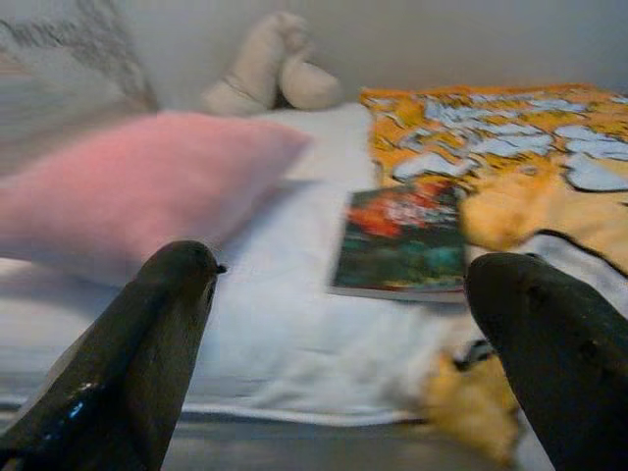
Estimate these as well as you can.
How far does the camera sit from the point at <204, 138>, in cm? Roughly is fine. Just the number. 46
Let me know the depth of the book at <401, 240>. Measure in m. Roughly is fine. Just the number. 0.44
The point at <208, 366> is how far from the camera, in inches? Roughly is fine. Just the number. 15
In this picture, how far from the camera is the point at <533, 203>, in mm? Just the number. 401
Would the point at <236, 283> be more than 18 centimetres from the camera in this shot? Yes
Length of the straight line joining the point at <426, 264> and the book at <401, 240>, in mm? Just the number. 49
